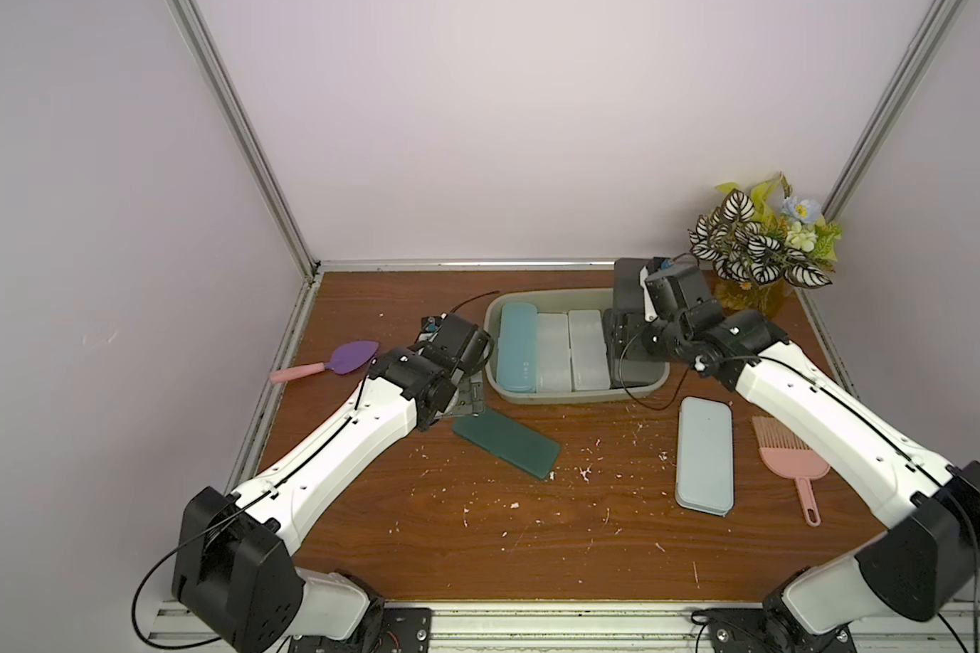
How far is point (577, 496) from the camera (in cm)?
88.5
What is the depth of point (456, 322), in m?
0.650
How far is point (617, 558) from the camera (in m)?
0.820
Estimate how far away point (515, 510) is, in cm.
87.3
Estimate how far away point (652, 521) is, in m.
0.859
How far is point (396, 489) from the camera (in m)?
0.901
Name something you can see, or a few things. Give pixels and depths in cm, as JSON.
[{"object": "dark green pencil case", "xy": [518, 444], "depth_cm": 93.5}, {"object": "artificial plant in amber vase", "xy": [758, 243], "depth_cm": 89.3}]
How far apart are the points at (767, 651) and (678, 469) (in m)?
0.276
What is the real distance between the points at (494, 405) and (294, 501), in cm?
55.7
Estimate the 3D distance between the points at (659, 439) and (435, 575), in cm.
45.1
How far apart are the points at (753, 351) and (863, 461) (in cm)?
13.6
